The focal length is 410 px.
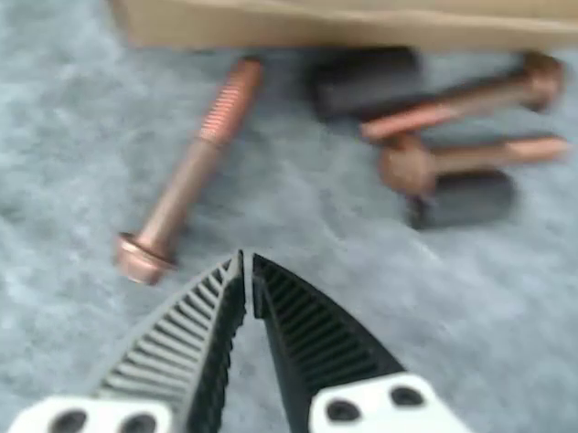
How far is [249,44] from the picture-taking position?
4.70 inches

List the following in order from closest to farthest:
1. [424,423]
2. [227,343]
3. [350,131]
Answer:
[424,423], [227,343], [350,131]

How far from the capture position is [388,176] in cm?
12.9

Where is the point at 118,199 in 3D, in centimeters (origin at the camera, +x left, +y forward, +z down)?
(5.0, 12.2, -0.5)

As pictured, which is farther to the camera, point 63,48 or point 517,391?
point 517,391

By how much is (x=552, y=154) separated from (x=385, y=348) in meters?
0.093

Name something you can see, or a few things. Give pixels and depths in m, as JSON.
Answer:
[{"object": "counter", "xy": [69, 135], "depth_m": 0.118}, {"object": "copper bolt", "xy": [188, 176], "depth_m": 0.119}]

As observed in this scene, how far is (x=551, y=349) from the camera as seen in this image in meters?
0.145

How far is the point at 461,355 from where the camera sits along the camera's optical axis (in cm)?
14.1

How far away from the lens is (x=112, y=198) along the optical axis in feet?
0.399

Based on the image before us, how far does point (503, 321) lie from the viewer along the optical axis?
141mm

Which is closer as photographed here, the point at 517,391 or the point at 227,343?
the point at 227,343

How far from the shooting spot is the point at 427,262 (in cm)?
13.5

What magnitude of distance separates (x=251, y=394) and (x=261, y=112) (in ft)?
0.296

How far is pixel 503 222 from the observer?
137mm

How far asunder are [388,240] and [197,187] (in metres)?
0.062

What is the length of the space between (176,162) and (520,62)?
11.3 cm

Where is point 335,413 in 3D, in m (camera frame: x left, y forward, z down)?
(-0.008, 0.074, 0.035)
